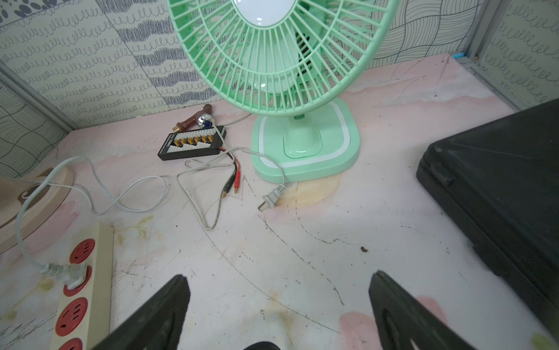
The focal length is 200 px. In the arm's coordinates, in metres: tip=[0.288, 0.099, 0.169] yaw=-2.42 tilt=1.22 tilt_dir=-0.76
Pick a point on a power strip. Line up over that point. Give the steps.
Power strip: pixel (84, 304)
Spot straight below the gripper: (310, 327)
Gap right in the image ≈ -0.281 m
Gap up in the image ≈ 0.021 m
Image right, in the arm's axes = (cos(yaw), sin(yaw)) = (cos(-2.42), sin(-2.42)) = (-0.751, -0.661)
Image up, in the arm's axes = (-sin(yaw), cos(yaw)) = (0.661, -0.751)
Move = gap right × image right + gap up × image up = -0.281 × (-0.751, -0.661) + 0.021 × (0.661, -0.751) = (0.225, 0.170) m
Goal = tip + move = (0.288, 0.099) + (0.225, 0.170) = (0.513, 0.269) m
Length of the move = √(0.225² + 0.170²) = 0.282 m
Lined up before the move (within 0.02 m)? 0.282 ≥ 0.02, so no
